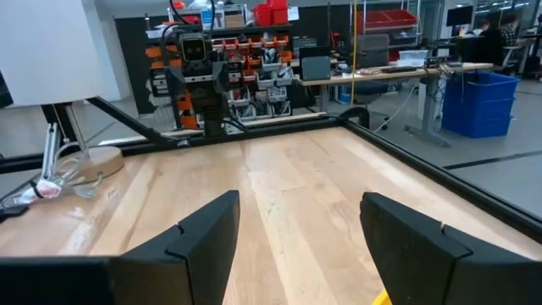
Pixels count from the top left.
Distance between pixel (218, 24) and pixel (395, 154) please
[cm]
220

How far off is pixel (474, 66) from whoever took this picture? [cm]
266

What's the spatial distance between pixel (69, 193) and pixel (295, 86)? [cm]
271

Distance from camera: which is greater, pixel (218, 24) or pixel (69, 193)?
pixel (218, 24)

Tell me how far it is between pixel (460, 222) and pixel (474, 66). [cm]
303

